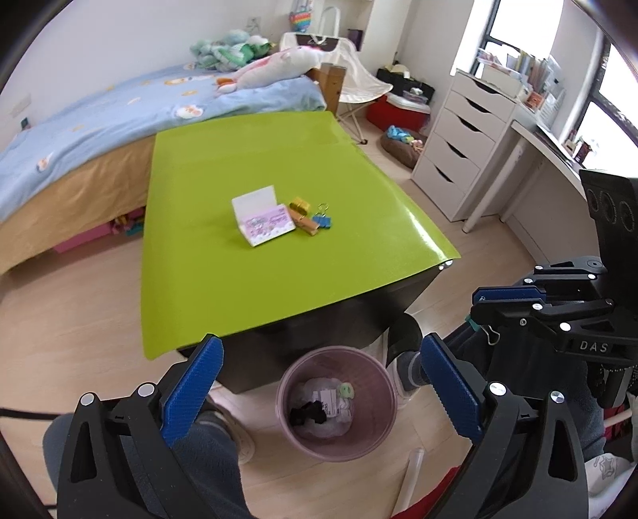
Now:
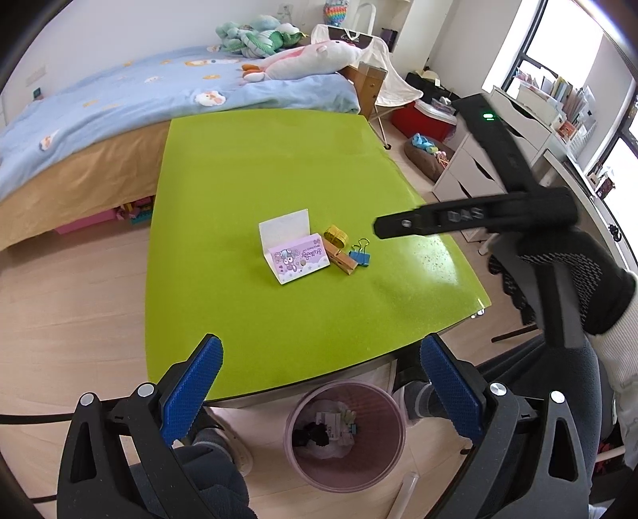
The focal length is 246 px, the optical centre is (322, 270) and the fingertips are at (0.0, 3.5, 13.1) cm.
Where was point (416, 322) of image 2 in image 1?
[380, 271]
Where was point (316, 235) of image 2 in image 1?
[281, 205]
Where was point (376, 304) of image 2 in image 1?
[339, 257]
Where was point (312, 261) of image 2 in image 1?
[279, 226]
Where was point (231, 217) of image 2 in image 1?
[211, 202]
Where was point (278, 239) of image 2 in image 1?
[249, 212]
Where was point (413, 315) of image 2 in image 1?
[376, 265]
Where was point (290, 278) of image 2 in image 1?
[260, 240]
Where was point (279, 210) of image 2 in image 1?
[250, 189]
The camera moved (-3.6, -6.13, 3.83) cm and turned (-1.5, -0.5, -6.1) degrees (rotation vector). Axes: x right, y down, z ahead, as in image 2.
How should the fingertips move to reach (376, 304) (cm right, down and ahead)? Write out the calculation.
Match in image 1: (339, 257)
Lens distortion: small
With the camera's turn undone = (339, 257) rotated by (1.5, 0.5, 6.1) degrees = (343, 253)
Shift in y = 253 - 304 = -51 px
Pixels from centre = 253 - 270 = -17 px
Depth = (focal length × move down - pixels from centre × move ahead) / shift = (246 × (-6.13) - (-17) × 3.83) / (-51) = (-1507.98 - (-65.11)) / (-51) = -1442.87 / (-51) = 28.3 cm
Right of the camera ≈ 6.4 cm
Down from the camera ≈ 4.0 cm
From the fingertips = (right, down, depth) - fingertips = (6.4, 4.0, 28.3) - (0.0, 3.5, 13.1) = (6.4, 0.5, 15.2) cm
Between the fingers? no
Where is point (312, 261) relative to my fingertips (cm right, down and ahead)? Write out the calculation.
Match in image 1: (279, 226)
Lens distortion: small
With the camera's turn undone = (279, 226) rotated by (1.5, 0.5, 6.1) degrees = (286, 215)
Shift in y = 215 - 261 = -46 px
Pixels from centre = 215 - 270 = -55 px
Depth = (focal length × move down - pixels from centre × move ahead) / shift = (246 × (-6.13) - (-55) × 3.83) / (-46) = (-1507.98 - (-210.65)) / (-46) = -1297.33 / (-46) = 28.2 cm
Right of the camera = (x - centre x) × depth / focal length = (312 - 322) × 28.2 / 246 = -1.1 cm
Down from the camera = (y - centre y) × depth / focal length = (261 - 270) × 28.2 / 246 = -1.0 cm
From the fingertips = (right, down, depth) - fingertips = (-1.1, -1.0, 28.2) - (0.0, 3.5, 13.1) = (-1.1, -4.5, 15.1) cm
Between the fingers? no
